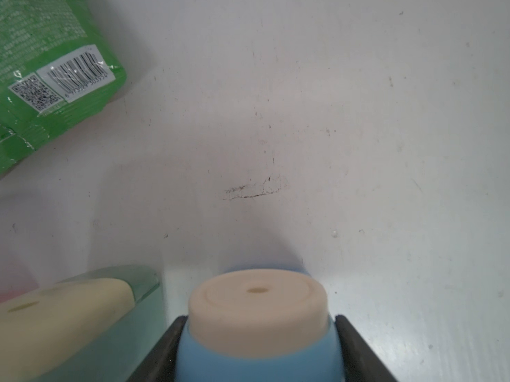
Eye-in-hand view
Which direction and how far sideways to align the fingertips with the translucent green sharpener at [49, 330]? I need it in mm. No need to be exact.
68 mm left
